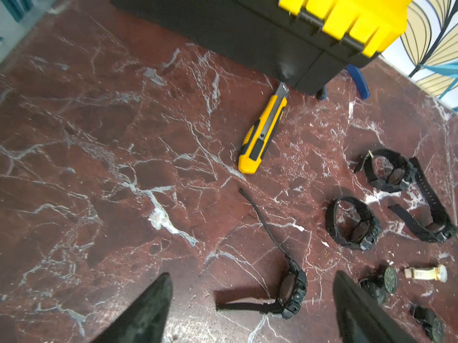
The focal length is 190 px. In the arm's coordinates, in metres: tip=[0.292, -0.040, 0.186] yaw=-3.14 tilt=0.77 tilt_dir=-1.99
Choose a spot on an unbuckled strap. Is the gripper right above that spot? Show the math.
Unbuckled strap: pixel (290, 292)
Going straight down, the gripper lands at: (203, 240)
Offset right in the picture ≈ 0.102 m
Offset up in the picture ≈ -0.057 m
Picture right, in the arm's axes = (cos(yaw), sin(yaw)) = (cos(-3.14), sin(-3.14)) = (-1.000, -0.002)
Picture up, in the arm's axes = (-sin(yaw), cos(yaw)) = (0.002, -1.000)
Move = offset right × picture right + offset up × picture up = 0.102 × (-1.000, -0.002) + (-0.057) × (0.002, -1.000) = (-0.102, 0.057) m
Target = tip + move = (0.292, -0.040) + (-0.102, 0.057) = (0.190, 0.017) m
Distance to move = √((-0.102)² + 0.057²) = 0.117 m
Lined up (within 0.02 m)? 0.117 ≥ 0.02, so no
